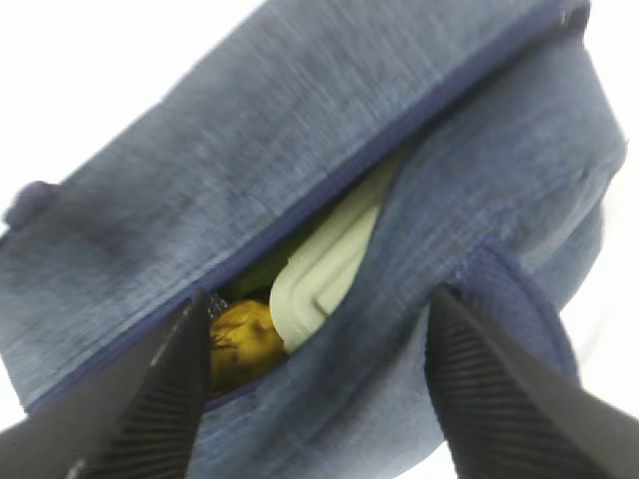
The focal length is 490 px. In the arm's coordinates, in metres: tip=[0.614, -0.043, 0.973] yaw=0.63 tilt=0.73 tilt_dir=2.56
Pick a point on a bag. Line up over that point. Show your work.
Bag: pixel (147, 197)
Spot straight below the gripper: (326, 325)
Gap right in the picture ≈ -0.054 m
Gap up in the picture ≈ 0.039 m
Picture right, in the arm's axes = (cos(yaw), sin(yaw)) = (cos(0.63), sin(0.63)) = (0.808, 0.589)
Picture up, in the arm's axes = (-sin(yaw), cos(yaw)) = (-0.589, 0.808)
Move = gap right × picture right + gap up × picture up = -0.054 × (0.808, 0.589) + 0.039 × (-0.589, 0.808) = (-0.067, 0.000) m
Goal = tip + move = (0.614, -0.043) + (-0.067, 0.000) = (0.547, -0.043) m
Distance to move = √((-0.067)² + 0.000²) = 0.067 m
Lined up before moving (within 0.02 m)? 0.067 ≥ 0.02, so no
